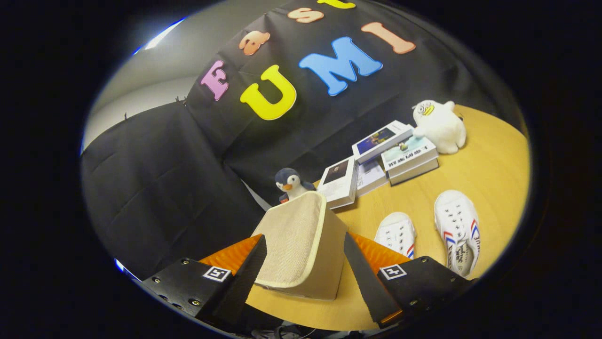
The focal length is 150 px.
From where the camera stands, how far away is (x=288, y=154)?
965 mm

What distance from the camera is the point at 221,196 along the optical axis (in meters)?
0.958

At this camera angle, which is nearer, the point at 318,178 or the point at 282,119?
the point at 282,119

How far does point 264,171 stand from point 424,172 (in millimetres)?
984

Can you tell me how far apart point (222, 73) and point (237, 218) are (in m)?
1.184

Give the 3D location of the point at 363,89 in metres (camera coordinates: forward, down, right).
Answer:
(0.610, -0.484, 0.287)

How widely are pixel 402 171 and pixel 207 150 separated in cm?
120.9

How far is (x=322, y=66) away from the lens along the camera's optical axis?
590mm

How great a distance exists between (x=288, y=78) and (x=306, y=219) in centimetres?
80.8

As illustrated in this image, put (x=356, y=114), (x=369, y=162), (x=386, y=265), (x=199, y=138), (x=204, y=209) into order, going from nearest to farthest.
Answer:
(x=386, y=265) < (x=369, y=162) < (x=356, y=114) < (x=204, y=209) < (x=199, y=138)

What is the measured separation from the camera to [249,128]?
924 mm

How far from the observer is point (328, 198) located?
1.602 ft

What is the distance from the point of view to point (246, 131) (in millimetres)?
944

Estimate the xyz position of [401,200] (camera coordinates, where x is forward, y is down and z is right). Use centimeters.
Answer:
(35.0, 7.5, 25.5)

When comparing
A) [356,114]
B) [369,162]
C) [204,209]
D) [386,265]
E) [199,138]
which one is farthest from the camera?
[199,138]

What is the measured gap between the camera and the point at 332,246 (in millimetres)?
302

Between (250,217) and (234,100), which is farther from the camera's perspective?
(250,217)

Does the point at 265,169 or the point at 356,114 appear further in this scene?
the point at 265,169

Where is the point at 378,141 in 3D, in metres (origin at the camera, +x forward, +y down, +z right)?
(0.517, -0.145, 0.271)

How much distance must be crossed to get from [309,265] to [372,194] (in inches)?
13.53

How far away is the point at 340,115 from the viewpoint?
29.07 inches

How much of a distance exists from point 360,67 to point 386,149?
507 millimetres

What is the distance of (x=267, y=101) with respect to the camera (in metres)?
0.789
